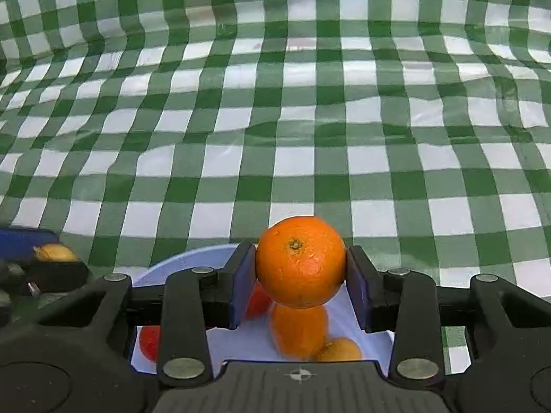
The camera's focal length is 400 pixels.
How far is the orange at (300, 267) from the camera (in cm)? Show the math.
Real size: about 3.4 cm
Edge pixels: (300, 216), (300, 308)
Apparent size = 308 - 216 = 92 px
Depth = focal length * real size / apparent size = 400 * 3.4 / 92 = 14.8 cm
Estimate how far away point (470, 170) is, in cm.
31.6
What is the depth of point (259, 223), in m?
0.296
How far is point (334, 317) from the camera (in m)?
0.235
